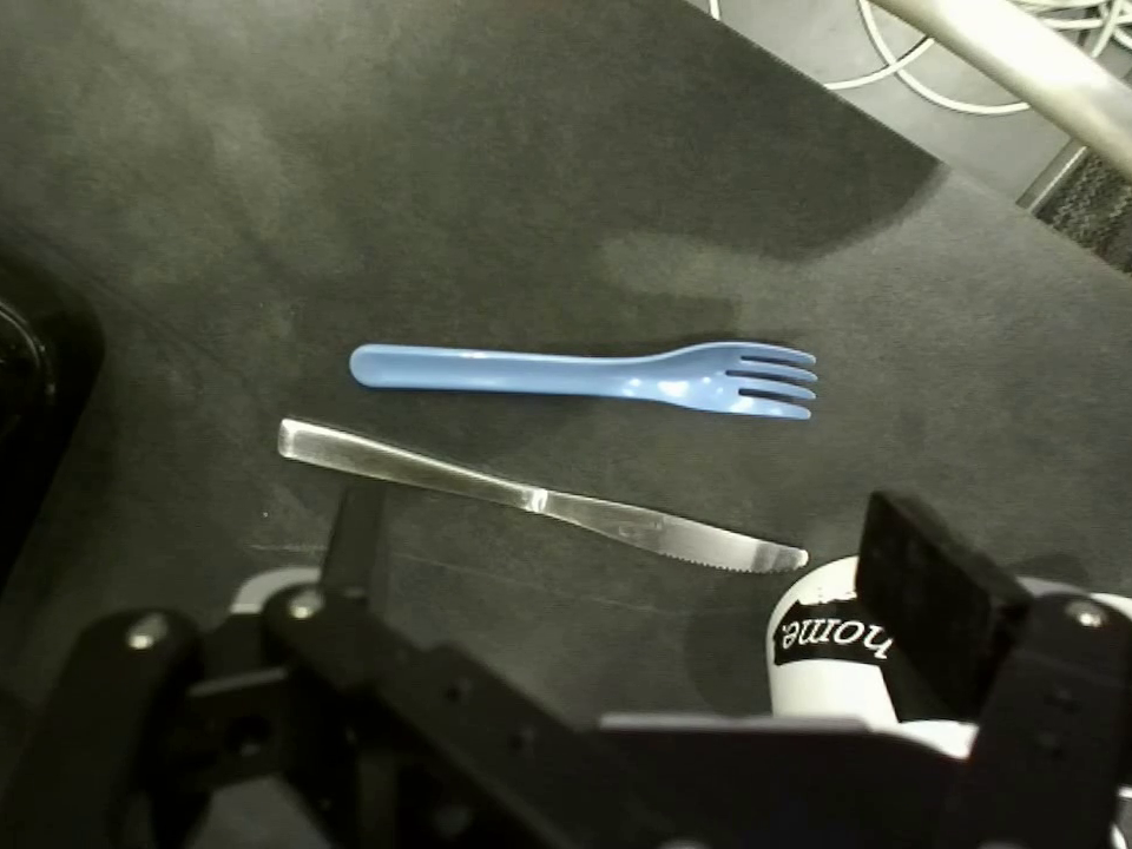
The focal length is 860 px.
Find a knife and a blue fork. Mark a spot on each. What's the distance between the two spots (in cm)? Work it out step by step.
Knife: at (539, 500), depth ~ 35.3 cm
Blue fork: at (539, 373), depth ~ 32.6 cm
Gap in the image plane ~ 5.0 cm
Depth gap = 35.3 - 32.6 = 2.7 cm
Distance = sqrt(gap in the image plane**2 + depth gap**2) = sqrt(5.0**2 + 2.7**2) = 5.7 cm
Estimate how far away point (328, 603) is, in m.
0.114
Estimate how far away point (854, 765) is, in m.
0.089
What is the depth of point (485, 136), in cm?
30.4
